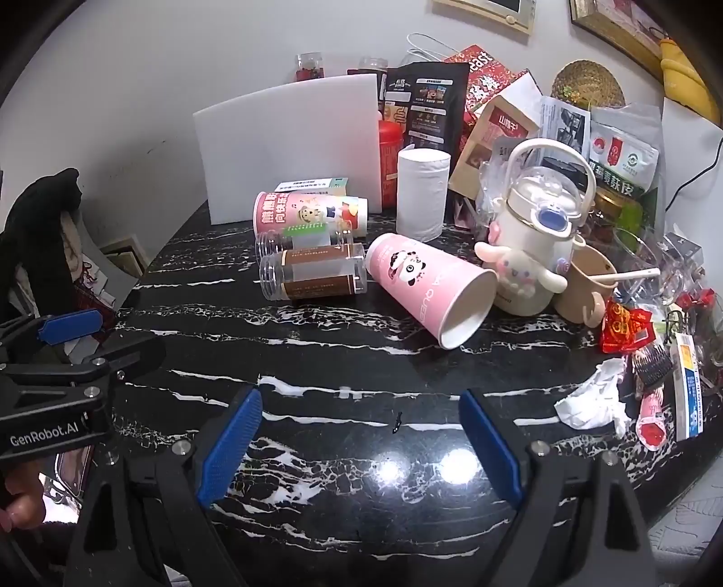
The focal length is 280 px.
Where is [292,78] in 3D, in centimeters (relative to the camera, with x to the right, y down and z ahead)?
(-15.3, -53.3, 45.2)

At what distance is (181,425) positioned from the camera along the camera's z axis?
0.756ft

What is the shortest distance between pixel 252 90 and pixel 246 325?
57.9 cm

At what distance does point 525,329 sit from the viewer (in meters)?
0.289

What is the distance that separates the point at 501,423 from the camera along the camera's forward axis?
0.085m

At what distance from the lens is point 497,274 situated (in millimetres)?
255

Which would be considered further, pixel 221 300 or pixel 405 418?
pixel 221 300

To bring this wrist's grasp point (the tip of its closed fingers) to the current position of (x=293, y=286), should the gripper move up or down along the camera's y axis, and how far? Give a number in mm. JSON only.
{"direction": "up", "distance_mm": 66}

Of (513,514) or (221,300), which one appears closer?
(513,514)

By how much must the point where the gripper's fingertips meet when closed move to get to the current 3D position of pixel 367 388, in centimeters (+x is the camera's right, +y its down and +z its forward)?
(0.6, 3.6, 12.9)

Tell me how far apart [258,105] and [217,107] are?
0.087 m

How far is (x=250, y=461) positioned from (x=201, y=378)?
0.115 m

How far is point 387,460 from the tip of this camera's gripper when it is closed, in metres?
0.122

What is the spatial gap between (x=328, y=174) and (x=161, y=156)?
60.2 centimetres

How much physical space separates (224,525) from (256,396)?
6.85 inches

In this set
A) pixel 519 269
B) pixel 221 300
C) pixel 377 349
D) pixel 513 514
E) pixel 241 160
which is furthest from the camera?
pixel 241 160

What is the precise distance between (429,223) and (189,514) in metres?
0.415

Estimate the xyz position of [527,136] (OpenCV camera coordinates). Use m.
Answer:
(0.288, -0.302, 0.340)

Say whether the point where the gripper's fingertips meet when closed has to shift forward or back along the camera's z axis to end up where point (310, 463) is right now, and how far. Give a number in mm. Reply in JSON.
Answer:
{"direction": "forward", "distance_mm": 81}

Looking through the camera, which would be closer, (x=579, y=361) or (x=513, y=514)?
(x=513, y=514)

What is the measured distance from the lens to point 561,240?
0.653ft

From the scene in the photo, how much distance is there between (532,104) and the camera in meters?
0.350

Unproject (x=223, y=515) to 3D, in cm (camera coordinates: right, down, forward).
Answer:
(-12.0, 17.8, 17.2)

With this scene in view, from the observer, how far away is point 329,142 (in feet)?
1.273

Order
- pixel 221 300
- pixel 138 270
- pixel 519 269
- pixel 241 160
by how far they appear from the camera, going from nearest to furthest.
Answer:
pixel 519 269
pixel 221 300
pixel 241 160
pixel 138 270

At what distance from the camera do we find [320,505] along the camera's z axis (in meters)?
0.184

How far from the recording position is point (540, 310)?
28.2cm
